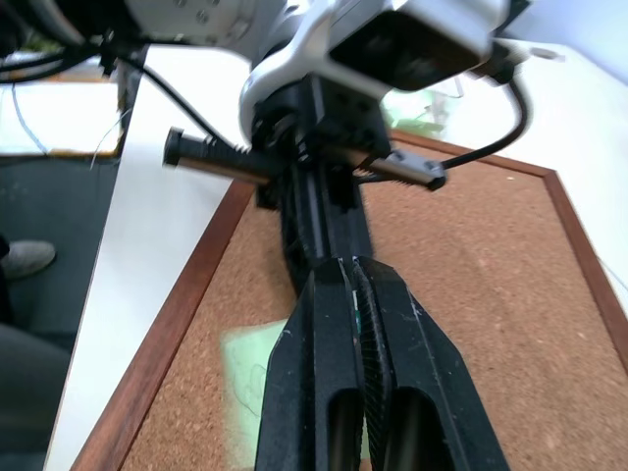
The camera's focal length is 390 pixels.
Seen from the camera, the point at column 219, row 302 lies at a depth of 8.6 inches.
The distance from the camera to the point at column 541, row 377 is 8.7 inches.
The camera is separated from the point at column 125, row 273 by 9.0 inches.
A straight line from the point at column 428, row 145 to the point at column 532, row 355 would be 8.5 inches long.
